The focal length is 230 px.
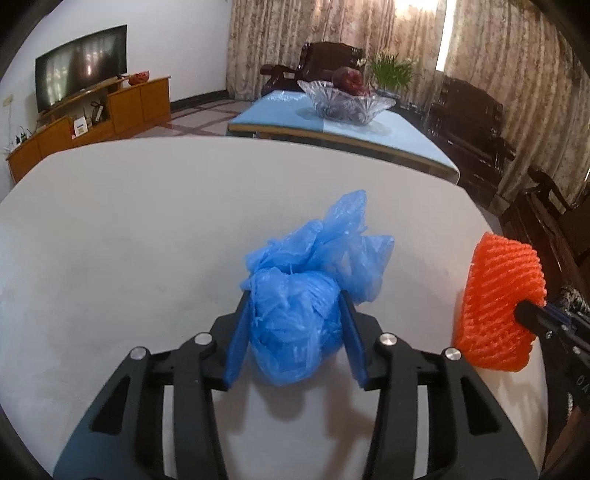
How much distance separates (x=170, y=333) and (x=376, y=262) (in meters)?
0.142

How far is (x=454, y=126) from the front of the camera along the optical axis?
64.24 inches

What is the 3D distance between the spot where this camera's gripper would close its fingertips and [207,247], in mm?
102

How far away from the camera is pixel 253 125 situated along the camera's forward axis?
0.457 metres

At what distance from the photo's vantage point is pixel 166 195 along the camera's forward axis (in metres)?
0.239

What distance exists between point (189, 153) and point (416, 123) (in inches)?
79.85

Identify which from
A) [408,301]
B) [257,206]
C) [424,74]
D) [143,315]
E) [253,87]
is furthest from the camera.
[253,87]

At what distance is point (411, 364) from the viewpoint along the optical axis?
0.061 metres

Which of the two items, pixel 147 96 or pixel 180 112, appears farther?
pixel 180 112

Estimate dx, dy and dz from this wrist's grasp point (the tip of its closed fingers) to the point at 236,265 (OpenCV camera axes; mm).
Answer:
(-48, -16, 48)

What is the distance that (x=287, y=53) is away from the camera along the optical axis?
2.251 m

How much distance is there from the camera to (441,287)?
0.180 meters

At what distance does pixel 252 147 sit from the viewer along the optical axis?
347mm

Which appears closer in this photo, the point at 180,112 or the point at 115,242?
the point at 115,242

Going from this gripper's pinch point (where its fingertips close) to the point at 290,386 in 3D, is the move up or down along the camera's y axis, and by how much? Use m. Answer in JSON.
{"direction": "down", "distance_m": 0.052}

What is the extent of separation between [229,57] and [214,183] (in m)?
3.856

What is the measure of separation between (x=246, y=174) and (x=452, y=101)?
2469 millimetres

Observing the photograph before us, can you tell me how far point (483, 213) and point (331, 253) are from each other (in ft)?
6.277

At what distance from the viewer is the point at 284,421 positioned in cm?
10.1

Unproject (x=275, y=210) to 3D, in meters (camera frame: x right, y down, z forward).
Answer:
(-0.021, -0.034, 0.234)

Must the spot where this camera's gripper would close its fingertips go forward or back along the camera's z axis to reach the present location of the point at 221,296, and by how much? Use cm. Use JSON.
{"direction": "forward", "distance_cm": 2.7}

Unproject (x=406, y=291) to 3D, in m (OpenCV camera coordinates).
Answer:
(0.095, 0.041, 0.175)

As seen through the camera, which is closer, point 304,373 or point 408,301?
point 304,373

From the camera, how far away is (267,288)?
0.109 m

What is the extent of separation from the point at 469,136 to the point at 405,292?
2415mm

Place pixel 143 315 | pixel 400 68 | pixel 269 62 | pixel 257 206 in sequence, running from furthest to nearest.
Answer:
pixel 269 62 → pixel 400 68 → pixel 257 206 → pixel 143 315

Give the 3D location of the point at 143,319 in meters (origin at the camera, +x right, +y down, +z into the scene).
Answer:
(-0.113, 0.057, 0.133)
